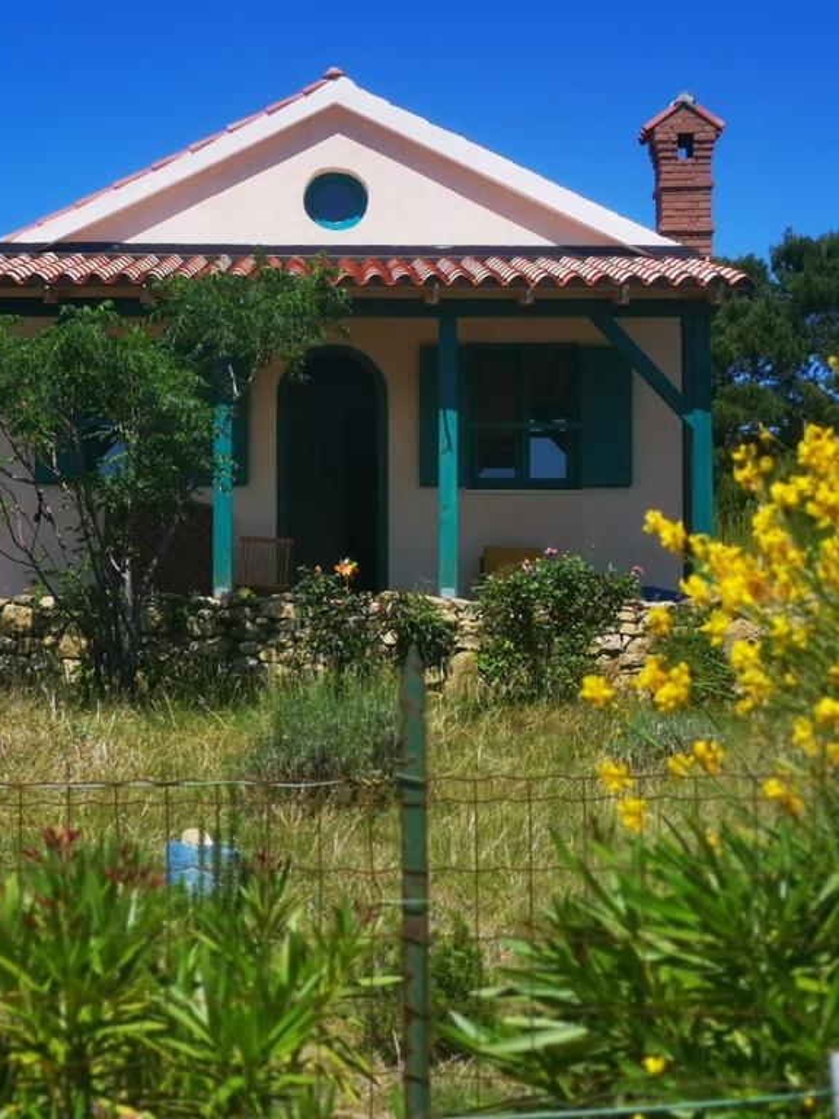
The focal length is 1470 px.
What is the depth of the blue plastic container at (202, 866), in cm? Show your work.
Edge pixels: (165, 861), (238, 861)
Actual span ~ 26.6 cm
Span in the image = 238 - 165 = 73 px
Distance = focal length * actual span / span in the image = 1470 * 26.6 / 73 = 535.6 cm
